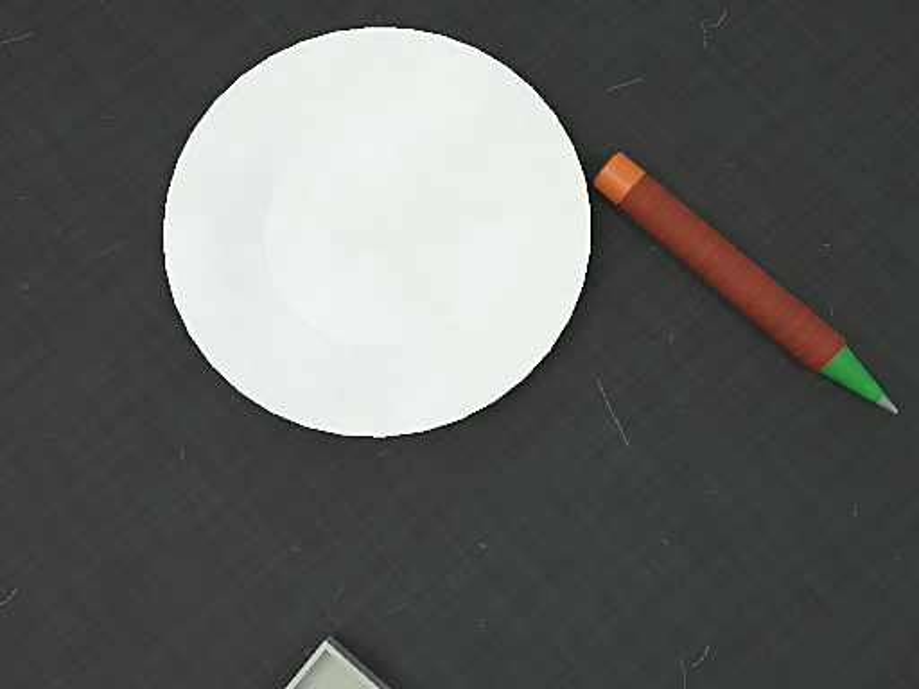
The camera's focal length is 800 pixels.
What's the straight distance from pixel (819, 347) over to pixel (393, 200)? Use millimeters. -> About 178 millimeters.
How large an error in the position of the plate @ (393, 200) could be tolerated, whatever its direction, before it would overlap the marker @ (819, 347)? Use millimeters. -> About 7 millimeters.
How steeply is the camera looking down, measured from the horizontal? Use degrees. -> About 80 degrees.
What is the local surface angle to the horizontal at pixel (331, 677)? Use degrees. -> About 0 degrees.
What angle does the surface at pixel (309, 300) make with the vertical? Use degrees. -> About 90 degrees.
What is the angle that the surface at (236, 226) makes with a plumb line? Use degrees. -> About 66 degrees.
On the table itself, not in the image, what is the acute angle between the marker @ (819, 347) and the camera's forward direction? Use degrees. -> About 47 degrees.
